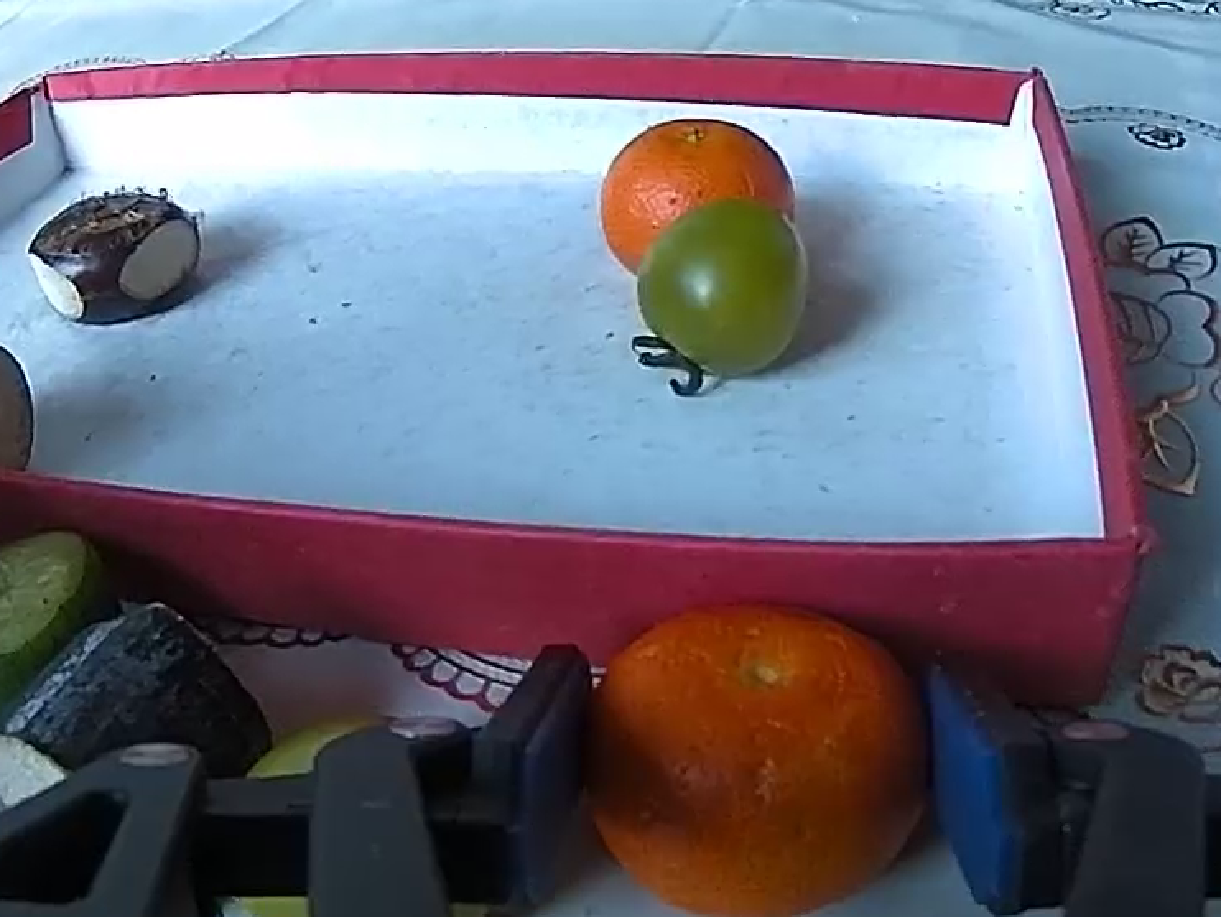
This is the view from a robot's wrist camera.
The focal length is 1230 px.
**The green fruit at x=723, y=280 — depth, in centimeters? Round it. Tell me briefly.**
Maybe 24 centimetres.

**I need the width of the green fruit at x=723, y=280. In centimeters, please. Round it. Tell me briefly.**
Around 3 centimetres across.

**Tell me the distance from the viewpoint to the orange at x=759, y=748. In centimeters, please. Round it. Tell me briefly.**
12 centimetres from the camera.

